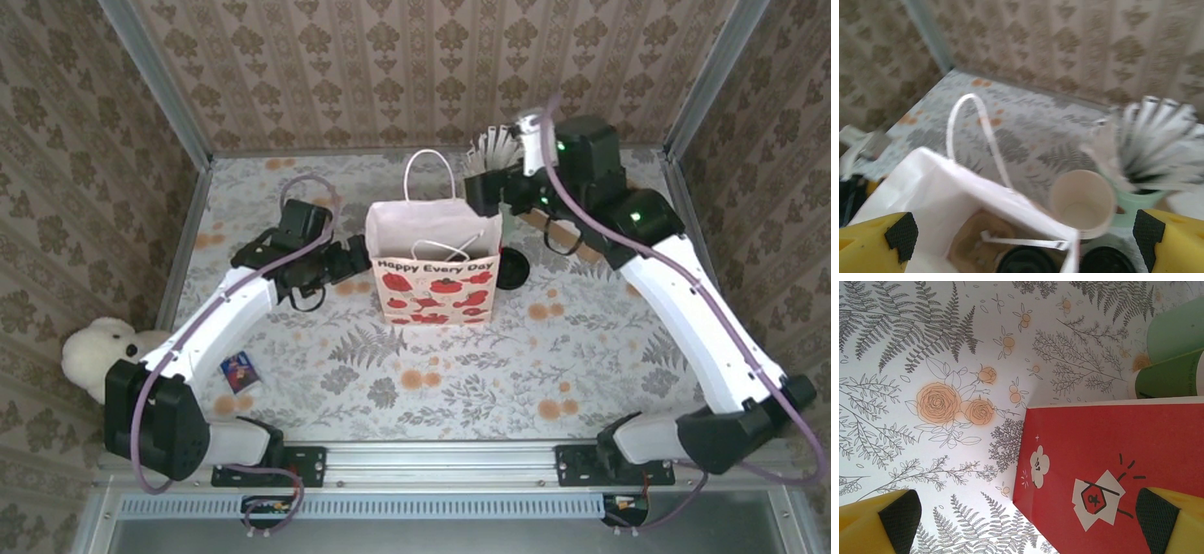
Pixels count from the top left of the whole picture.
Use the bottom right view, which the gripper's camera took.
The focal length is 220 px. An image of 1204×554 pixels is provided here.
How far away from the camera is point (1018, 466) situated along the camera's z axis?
0.803ft

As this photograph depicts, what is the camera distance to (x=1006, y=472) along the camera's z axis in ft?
0.802

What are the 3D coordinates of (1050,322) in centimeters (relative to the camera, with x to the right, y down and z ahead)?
(3.3, -11.4, 26.5)

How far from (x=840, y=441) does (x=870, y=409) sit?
3.5cm

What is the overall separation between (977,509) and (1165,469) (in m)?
0.187

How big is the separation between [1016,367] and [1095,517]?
17.1 cm

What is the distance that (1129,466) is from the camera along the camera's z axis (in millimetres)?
118

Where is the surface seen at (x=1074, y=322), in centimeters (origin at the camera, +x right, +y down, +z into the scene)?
(6.4, -12.1, 27.9)

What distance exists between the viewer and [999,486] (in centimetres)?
24.1

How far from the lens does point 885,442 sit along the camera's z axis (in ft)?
0.644

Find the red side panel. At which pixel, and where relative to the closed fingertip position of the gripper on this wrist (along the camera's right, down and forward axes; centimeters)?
[1113, 451], offset (5.0, -1.5, 3.4)

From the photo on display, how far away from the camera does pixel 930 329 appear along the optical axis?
21.0cm

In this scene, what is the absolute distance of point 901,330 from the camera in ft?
0.656

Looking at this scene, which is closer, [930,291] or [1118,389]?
[930,291]

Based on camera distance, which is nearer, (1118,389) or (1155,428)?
(1155,428)

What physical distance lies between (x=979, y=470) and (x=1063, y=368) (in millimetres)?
155

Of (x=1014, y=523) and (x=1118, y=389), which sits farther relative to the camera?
(x=1118, y=389)

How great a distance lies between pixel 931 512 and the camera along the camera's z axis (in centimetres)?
21.3
